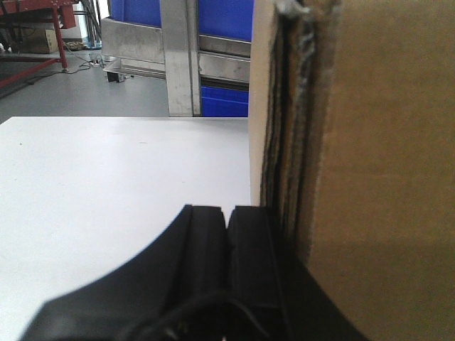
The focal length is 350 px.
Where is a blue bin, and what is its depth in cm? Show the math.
Pixel: (136, 12)
Opposite edges: (111, 13), (159, 13)
Size in pixels = 159 - 111 = 48 px
Actual size ≈ 9.4 cm
Distance from the camera = focal length × actual size / size in pixels = 350 × 9.4 / 48 = 68.5 cm
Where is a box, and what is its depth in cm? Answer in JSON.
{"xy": [359, 174], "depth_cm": 8.6}
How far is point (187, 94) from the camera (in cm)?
73.2
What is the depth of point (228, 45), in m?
0.73
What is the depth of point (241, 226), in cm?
9.7
